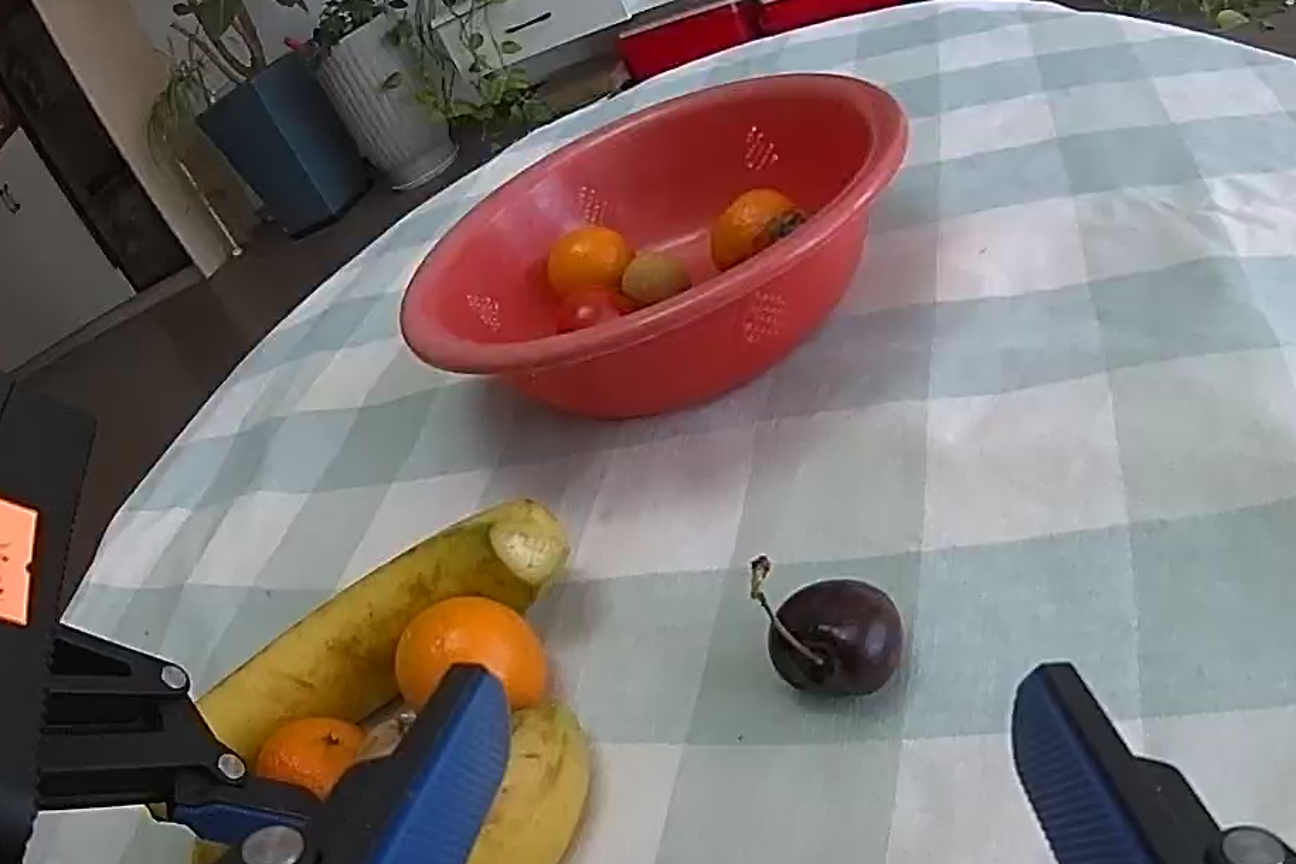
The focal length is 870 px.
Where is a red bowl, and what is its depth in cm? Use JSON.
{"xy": [826, 142], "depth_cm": 32.3}
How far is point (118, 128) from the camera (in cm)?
223.2
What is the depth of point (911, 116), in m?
0.398
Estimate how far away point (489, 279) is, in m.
0.338
